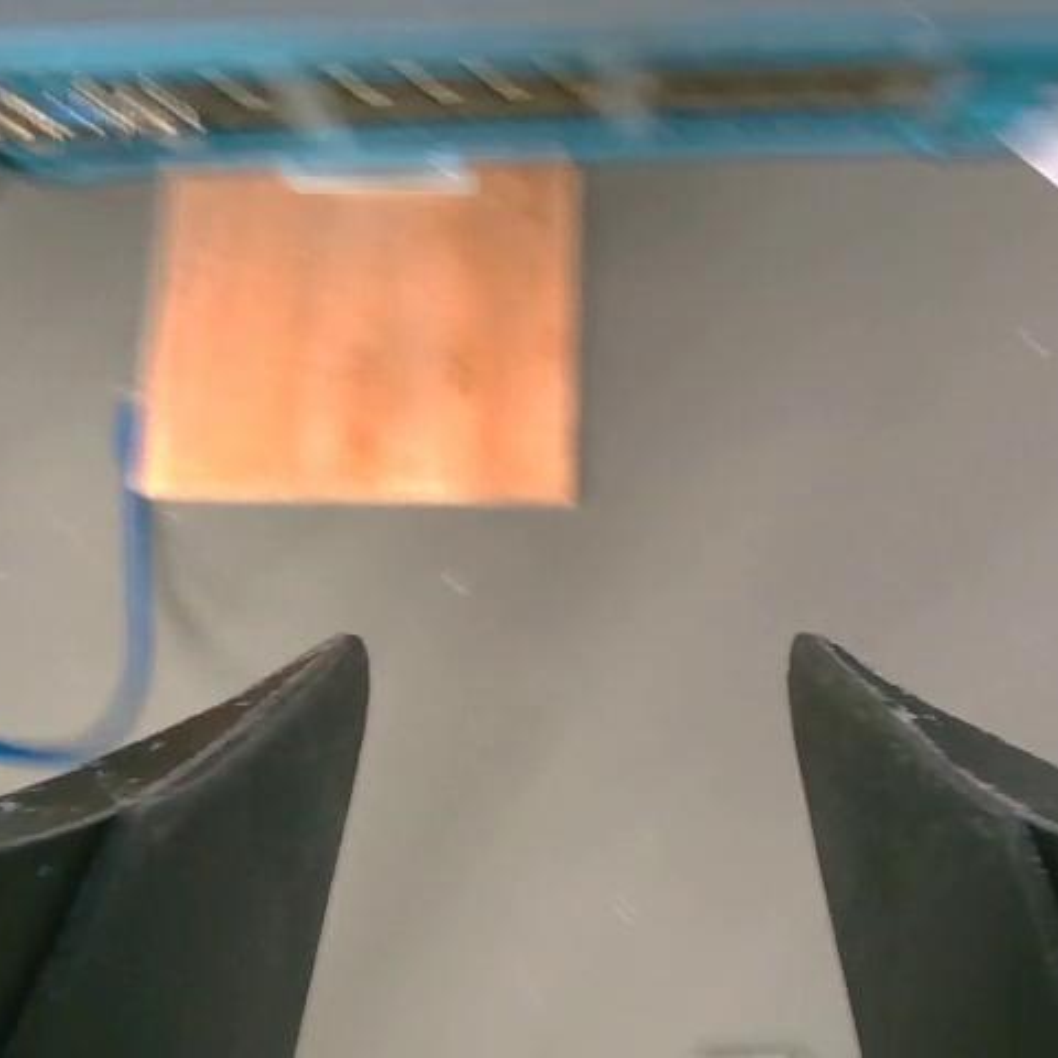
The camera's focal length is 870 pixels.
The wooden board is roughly 227 mm across.
